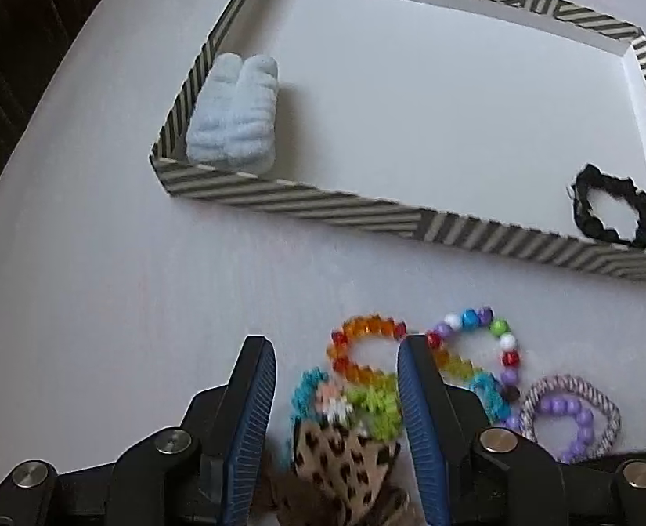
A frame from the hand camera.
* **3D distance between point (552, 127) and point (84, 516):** 13.2 in
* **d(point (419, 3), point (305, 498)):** 14.3 in
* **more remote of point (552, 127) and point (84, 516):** point (552, 127)
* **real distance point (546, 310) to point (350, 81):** 7.7 in
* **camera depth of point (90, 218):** 10.5 in
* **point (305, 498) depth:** 7.3 in
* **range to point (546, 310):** 9.7 in
